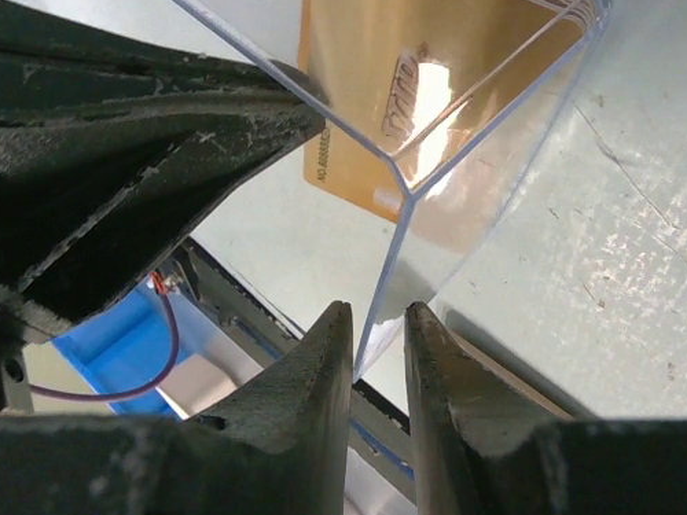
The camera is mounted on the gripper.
The camera depth at the spot at 297,159 is 23.9 centimetres.
Checking the spot at 265,265 against the spot at 99,346, the one with less depth is the spot at 265,265.
Looking through the camera, the spot at 258,262 is about 36.1 centimetres away.
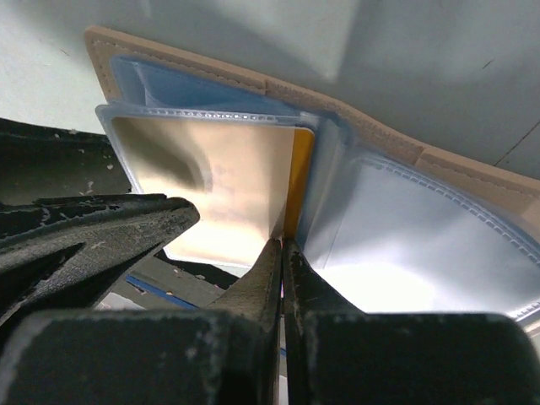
The camera depth at the spot at 520,31 is 6.5 centimetres.
Looking through the camera, the spot at 229,114 is about 9.7 centimetres away.
